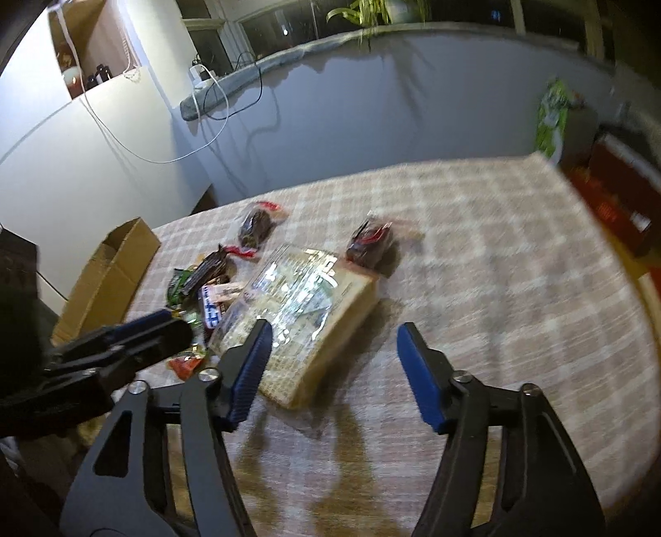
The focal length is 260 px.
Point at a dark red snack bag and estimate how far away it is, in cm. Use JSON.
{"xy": [370, 244], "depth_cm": 20.0}
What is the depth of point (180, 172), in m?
0.671
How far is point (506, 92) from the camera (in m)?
0.475
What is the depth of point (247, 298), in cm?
17.9
